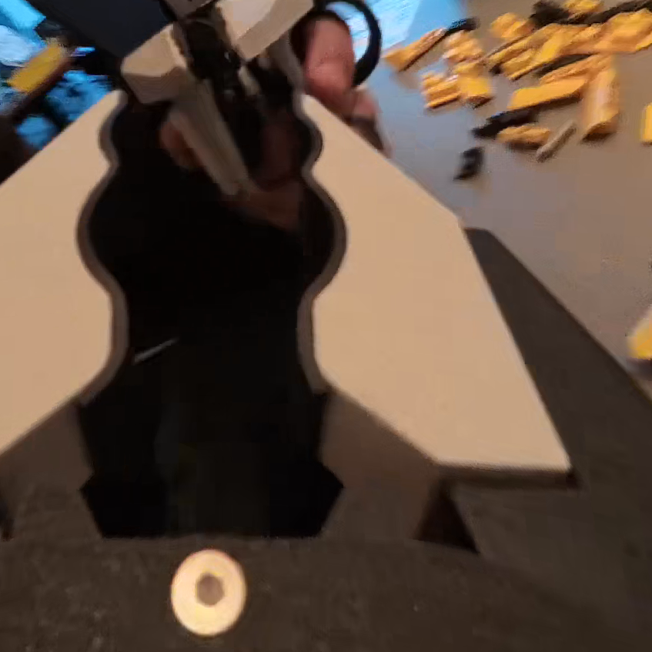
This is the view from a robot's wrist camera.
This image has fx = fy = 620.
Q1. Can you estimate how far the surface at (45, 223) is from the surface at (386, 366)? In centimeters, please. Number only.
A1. 5.3

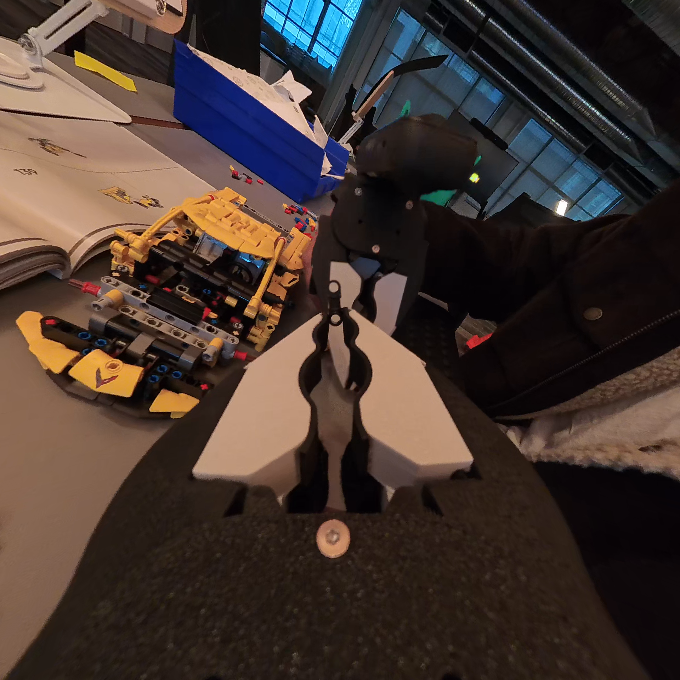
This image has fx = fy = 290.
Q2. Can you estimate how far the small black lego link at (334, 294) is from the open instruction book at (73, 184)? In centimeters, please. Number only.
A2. 24.0

